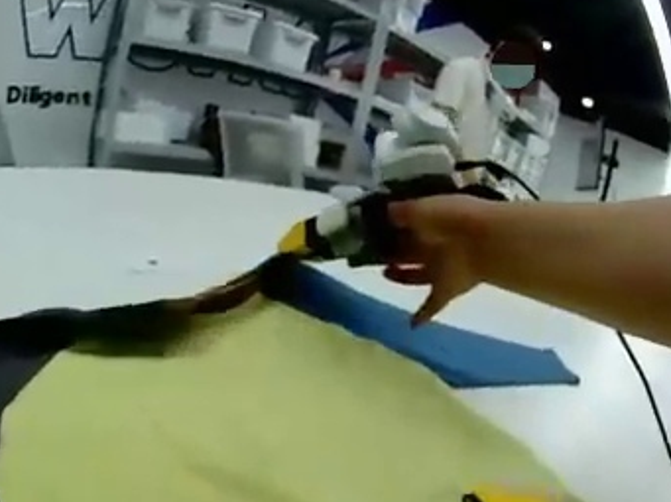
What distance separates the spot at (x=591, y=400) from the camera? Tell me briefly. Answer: Depth: 0.43 m.
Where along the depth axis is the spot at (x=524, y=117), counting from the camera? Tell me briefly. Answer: Depth: 3.99 m.
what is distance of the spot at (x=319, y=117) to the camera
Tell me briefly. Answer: The camera is 3.10 m from the spot at (x=319, y=117).
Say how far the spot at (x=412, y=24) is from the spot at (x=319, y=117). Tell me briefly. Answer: About 1.04 m, straight-line.
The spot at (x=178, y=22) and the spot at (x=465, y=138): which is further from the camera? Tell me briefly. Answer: I'd go with the spot at (x=178, y=22).
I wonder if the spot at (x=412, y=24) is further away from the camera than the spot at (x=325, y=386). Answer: Yes
